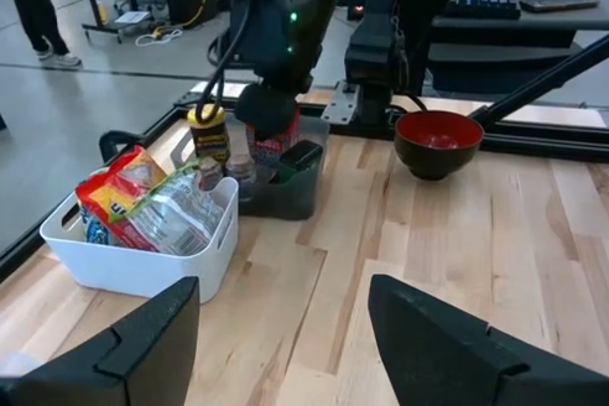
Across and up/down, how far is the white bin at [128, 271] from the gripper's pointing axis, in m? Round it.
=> In the gripper's own frame, pointing the fingers straight at the white bin at [128, 271] calls for a shift of 0.14 m to the left and 0.14 m down.
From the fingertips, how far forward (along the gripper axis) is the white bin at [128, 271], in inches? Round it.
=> About 11 in along the axis.
